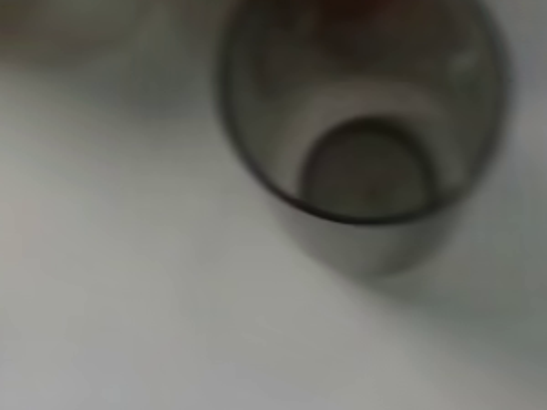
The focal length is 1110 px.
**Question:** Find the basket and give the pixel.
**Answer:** Not found

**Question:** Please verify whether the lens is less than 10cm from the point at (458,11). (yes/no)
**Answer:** No

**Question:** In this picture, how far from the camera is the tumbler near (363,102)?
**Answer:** 35cm

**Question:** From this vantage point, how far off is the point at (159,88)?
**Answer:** 38cm

